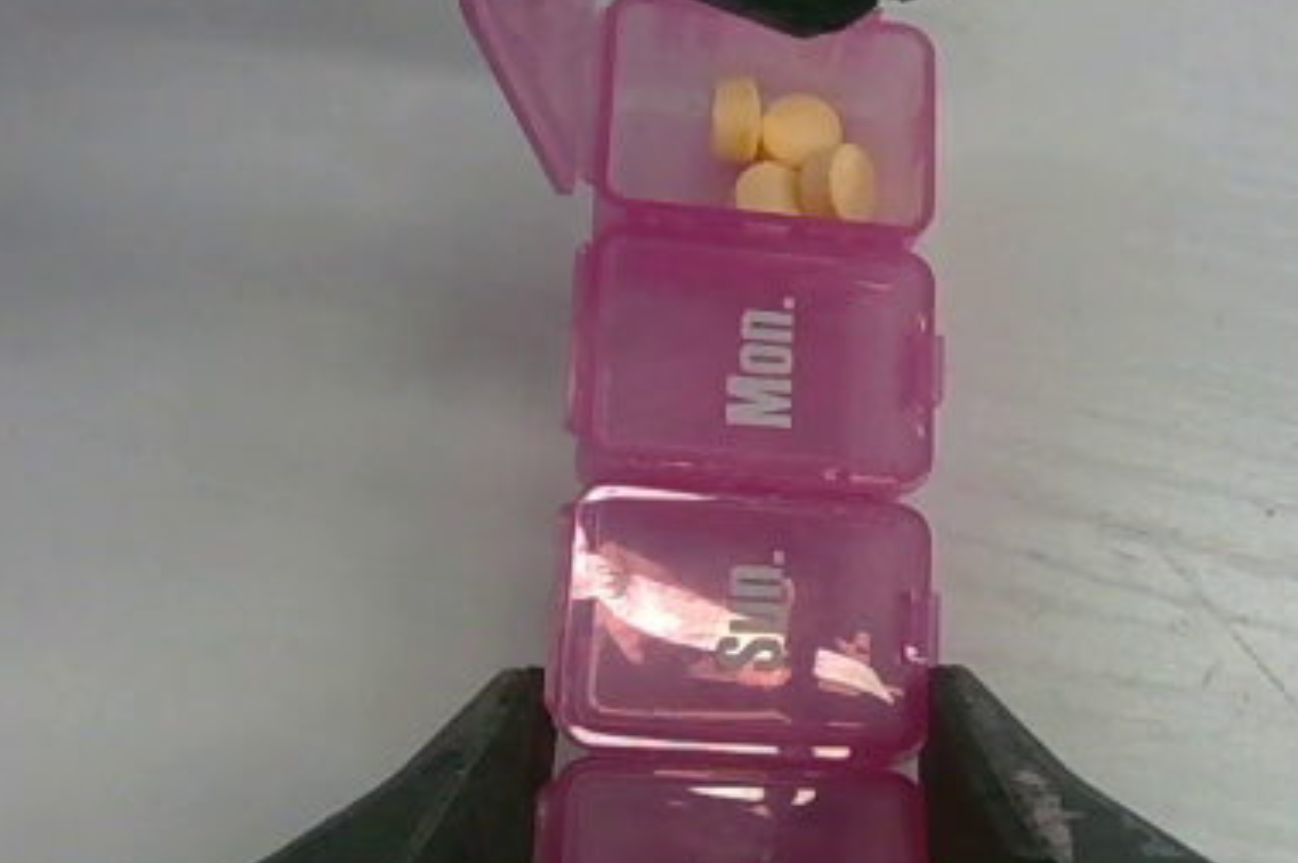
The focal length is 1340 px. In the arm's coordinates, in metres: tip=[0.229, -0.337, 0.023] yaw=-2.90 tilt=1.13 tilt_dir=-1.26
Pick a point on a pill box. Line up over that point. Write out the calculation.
Pill box: pixel (731, 628)
Spot straight below the gripper: (735, 697)
Gap right in the picture ≈ 0.002 m
Gap up in the picture ≈ 0.005 m
Picture right, in the arm's axes = (cos(yaw), sin(yaw)) = (cos(-2.90), sin(-2.90)) = (-0.971, -0.239)
Picture up, in the arm's axes = (-sin(yaw), cos(yaw)) = (0.239, -0.971)
Move = gap right × picture right + gap up × picture up = 0.002 × (-0.971, -0.239) + 0.005 × (0.239, -0.971) = (-0.001, -0.005) m
Target = tip + move = (0.229, -0.337) + (-0.001, -0.005) = (0.228, -0.342) m
Length of the move = √((-0.001)² + (-0.005)²) = 0.005 m
Already lined up (within 0.02 m)? 0.005 < 0.02, so yes
